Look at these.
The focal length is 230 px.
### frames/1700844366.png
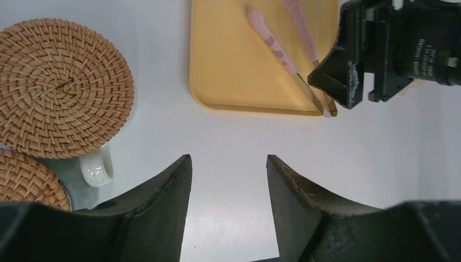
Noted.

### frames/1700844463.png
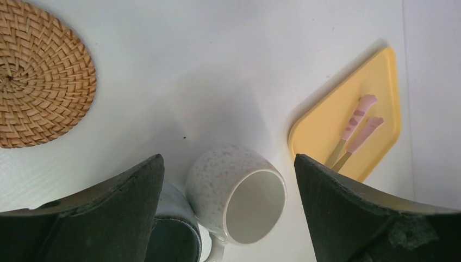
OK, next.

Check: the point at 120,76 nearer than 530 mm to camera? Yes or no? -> Yes
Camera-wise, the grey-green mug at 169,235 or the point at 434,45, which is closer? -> The grey-green mug at 169,235
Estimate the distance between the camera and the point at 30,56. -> Around 174 mm
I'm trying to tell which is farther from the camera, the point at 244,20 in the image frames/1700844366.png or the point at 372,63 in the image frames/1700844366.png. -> The point at 244,20 in the image frames/1700844366.png
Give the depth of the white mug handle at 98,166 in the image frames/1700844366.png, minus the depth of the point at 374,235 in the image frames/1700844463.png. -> 121 mm
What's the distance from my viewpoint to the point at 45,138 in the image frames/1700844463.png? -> Around 187 mm
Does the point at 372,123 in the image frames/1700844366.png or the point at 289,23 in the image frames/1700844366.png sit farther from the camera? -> The point at 372,123 in the image frames/1700844366.png
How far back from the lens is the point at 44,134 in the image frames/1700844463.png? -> Around 186 mm
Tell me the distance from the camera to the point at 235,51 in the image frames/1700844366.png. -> Around 307 mm
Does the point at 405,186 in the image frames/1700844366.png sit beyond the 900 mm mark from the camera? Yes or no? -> No
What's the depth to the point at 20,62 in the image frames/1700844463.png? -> Around 171 mm
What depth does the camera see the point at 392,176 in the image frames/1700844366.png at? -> Around 417 mm
